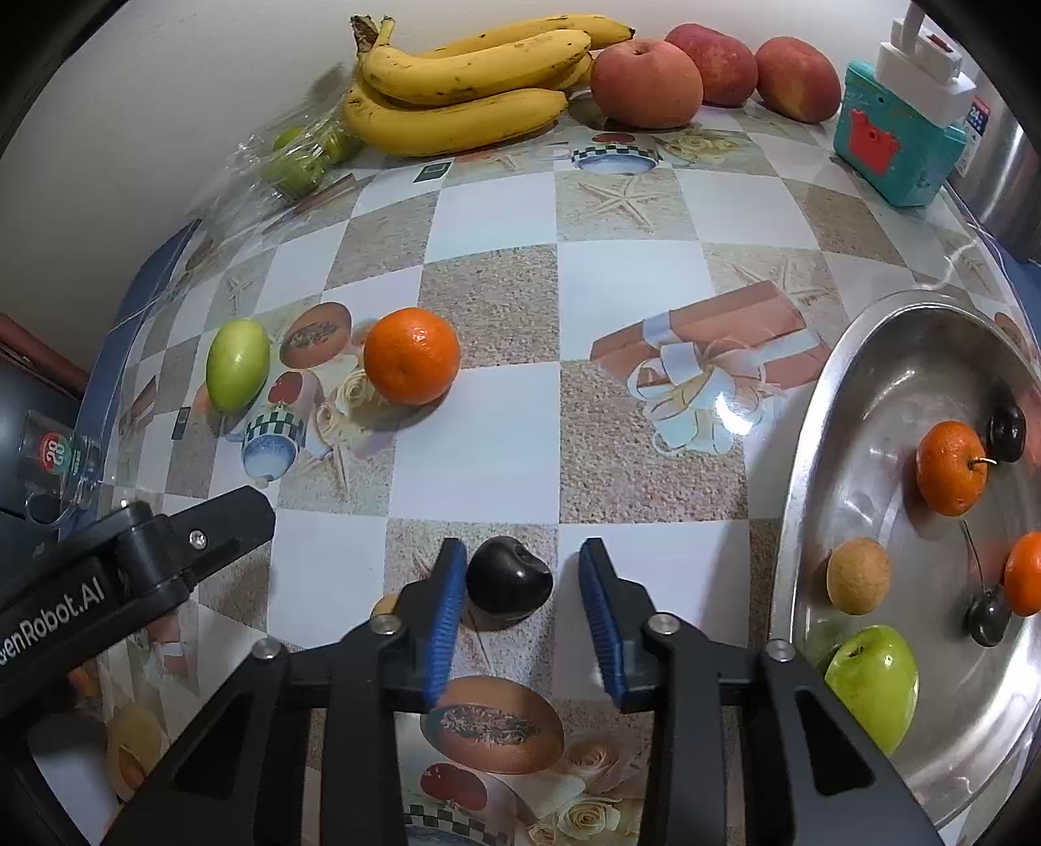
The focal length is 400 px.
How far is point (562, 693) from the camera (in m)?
0.116
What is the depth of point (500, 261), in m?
0.170
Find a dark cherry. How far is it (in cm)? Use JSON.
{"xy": [507, 583], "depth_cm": 11.5}
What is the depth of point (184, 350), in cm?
23.0
